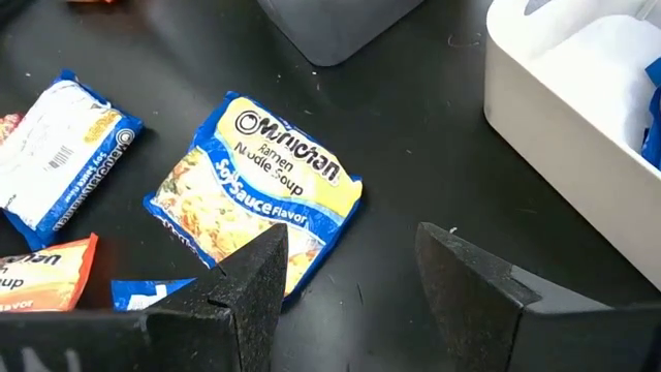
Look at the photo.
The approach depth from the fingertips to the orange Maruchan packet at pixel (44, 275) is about 123 mm.
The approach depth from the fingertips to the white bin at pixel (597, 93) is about 126 mm.
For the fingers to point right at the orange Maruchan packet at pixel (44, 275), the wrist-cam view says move down.
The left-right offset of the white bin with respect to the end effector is 163 mm to the right.
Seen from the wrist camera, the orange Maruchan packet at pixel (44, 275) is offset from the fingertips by 234 mm to the left.
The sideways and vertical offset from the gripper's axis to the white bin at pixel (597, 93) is 163 mm to the right and 35 mm up.
